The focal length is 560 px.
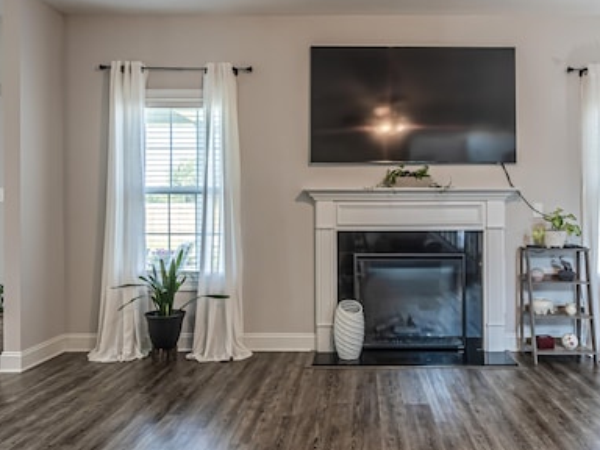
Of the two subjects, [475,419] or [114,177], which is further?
[114,177]

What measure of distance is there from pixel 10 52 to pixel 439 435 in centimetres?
406

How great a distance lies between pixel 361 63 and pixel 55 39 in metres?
2.61

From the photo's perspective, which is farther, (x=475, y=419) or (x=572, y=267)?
(x=572, y=267)

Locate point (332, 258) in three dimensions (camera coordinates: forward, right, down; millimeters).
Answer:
(4750, 280, 280)

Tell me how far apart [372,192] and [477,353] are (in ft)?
5.16

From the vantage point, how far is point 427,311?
4808mm

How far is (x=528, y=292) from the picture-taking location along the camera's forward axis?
4502 millimetres

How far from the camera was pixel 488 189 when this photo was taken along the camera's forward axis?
4.53m

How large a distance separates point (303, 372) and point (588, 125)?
3096 mm

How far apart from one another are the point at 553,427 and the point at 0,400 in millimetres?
3397

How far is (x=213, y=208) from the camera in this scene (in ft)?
15.5

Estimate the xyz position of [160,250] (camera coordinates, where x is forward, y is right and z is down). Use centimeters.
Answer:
(493, -120, 21)

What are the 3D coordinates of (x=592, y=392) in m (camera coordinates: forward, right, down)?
(3.67, 1.96, 1.12)

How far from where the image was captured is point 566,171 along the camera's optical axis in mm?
4652

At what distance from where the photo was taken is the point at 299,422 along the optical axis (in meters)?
3.27

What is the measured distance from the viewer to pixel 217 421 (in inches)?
132

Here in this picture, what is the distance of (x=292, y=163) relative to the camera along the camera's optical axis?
4.83 metres

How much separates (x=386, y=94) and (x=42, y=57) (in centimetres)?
285

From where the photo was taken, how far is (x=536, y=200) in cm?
468
